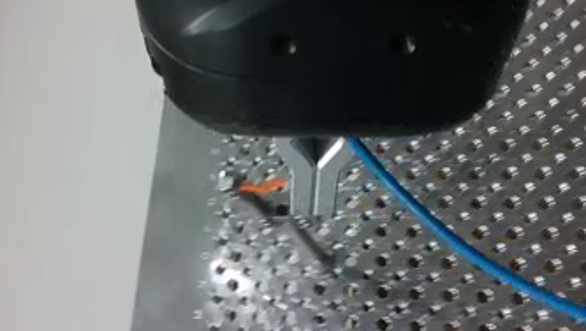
Taking depth into account, the spot at column 560, row 99 and the spot at column 310, row 249 are 19.4 cm apart.
The depth gap between the spot at column 555, row 238 and the farther spot at column 185, row 208 is 5.6 cm.
In this image, the depth of the spot at column 203, row 191 is roughly 39.4 cm.
From the spot at column 205, row 279 to the spot at column 203, row 191 it is 6.5 cm.
The distance between the lens and the spot at column 205, row 279 is 36.9 cm.
The spot at column 310, row 249 sits 36.3 cm from the camera.
The spot at column 560, row 99 appears at a camera distance of 36.6 cm.
